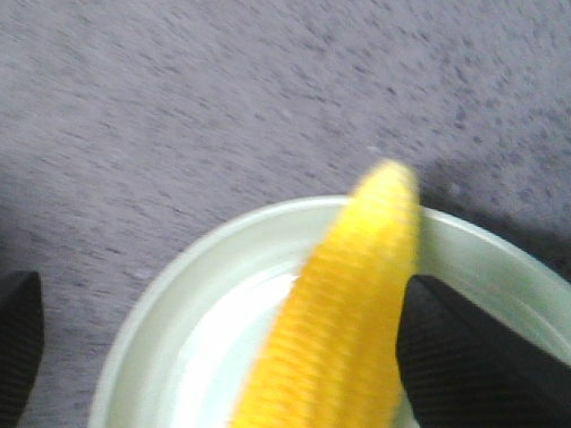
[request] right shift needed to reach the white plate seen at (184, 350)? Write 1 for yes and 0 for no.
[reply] 0
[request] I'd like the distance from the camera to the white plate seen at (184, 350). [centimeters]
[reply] 23.5
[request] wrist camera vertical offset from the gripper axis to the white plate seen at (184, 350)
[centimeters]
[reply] down: 8.2
